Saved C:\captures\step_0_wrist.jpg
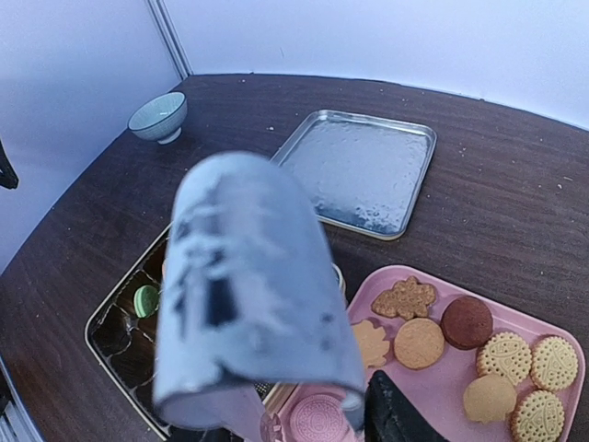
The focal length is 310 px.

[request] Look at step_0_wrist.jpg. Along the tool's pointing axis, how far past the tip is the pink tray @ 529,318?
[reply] About 92 millimetres, forward only.
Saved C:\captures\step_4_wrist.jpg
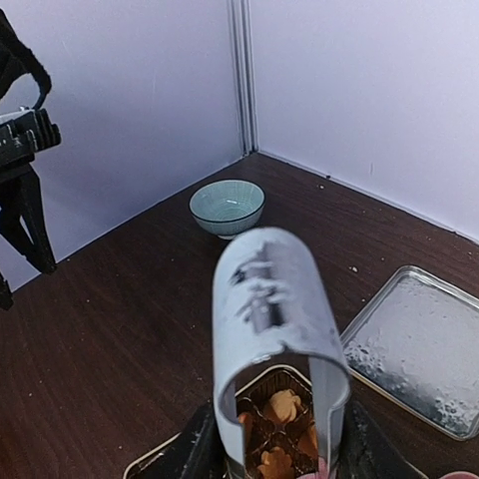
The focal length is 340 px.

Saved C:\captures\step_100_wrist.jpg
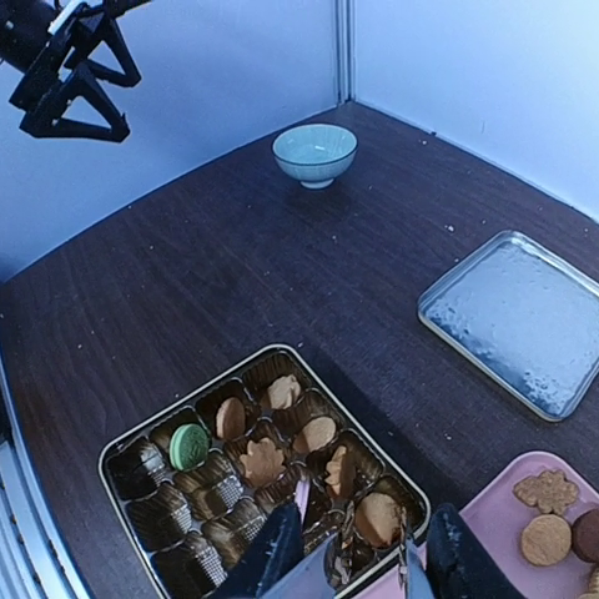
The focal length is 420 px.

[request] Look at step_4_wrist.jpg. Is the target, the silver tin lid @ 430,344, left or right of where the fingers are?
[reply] The silver tin lid @ 430,344? right.
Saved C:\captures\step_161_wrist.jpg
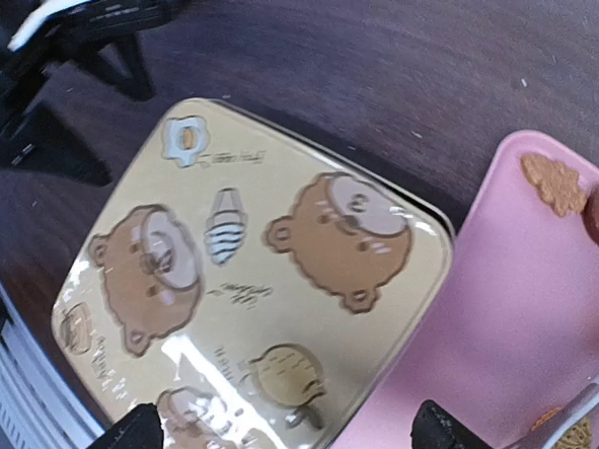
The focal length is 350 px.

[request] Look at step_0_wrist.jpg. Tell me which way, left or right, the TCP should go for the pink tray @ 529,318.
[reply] Right.
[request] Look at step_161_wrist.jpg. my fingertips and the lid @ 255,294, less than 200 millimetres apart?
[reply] Yes
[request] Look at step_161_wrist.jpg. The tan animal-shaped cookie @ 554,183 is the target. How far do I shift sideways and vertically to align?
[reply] Shift it 177 millimetres to the right and 52 millimetres up.
